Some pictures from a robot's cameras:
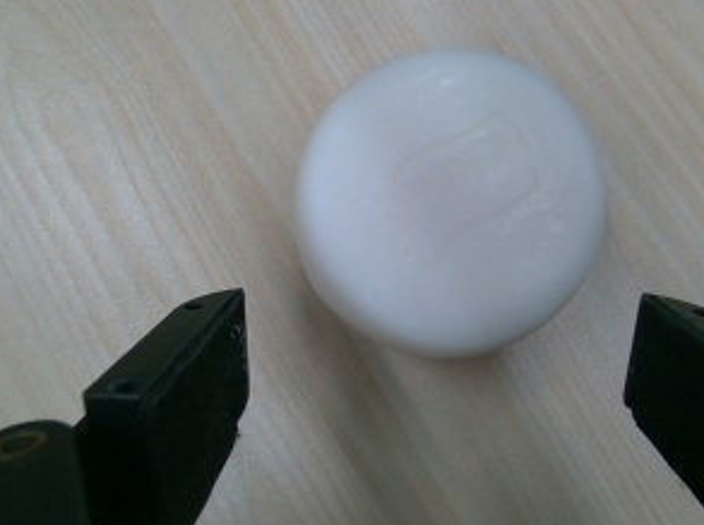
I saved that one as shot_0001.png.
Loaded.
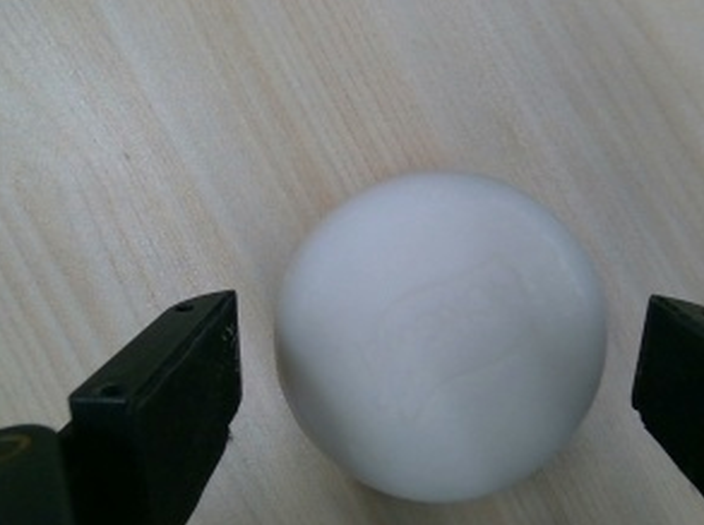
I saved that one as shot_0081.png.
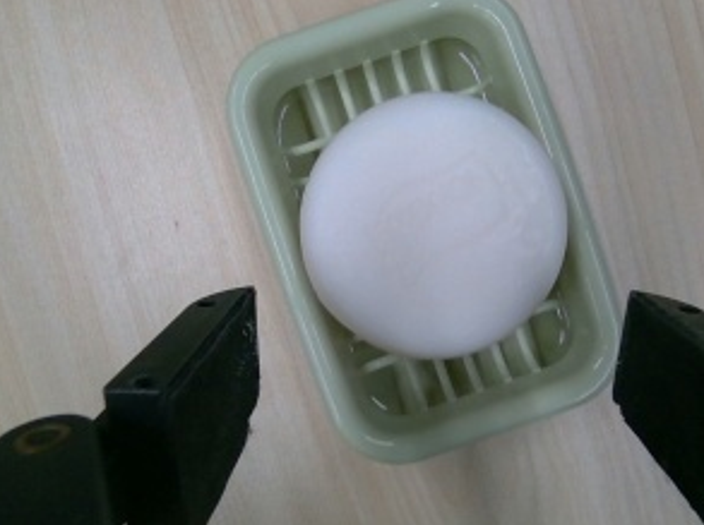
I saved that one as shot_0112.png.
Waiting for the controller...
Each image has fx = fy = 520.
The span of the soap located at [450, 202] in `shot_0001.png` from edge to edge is 63 millimetres.
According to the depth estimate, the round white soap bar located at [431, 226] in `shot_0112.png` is 119 millimetres from the camera.
